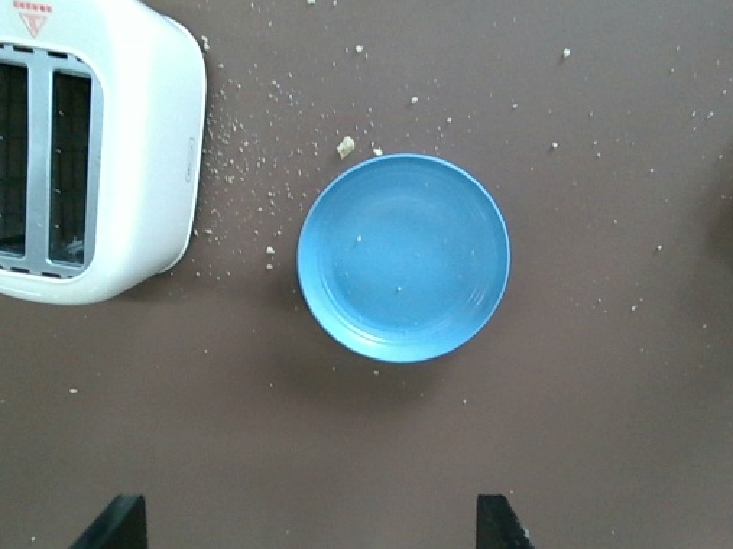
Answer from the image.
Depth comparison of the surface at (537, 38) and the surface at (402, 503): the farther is the surface at (402, 503).
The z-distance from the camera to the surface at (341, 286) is 54.6 centimetres.
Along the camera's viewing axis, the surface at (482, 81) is 51.2 centimetres out.
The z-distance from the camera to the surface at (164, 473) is 59.5 centimetres.
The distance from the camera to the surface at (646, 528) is 61.7 centimetres.
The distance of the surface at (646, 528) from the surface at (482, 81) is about 51.1 centimetres.
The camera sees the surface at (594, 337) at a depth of 56.7 centimetres.
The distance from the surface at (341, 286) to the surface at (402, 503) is 25.5 centimetres.
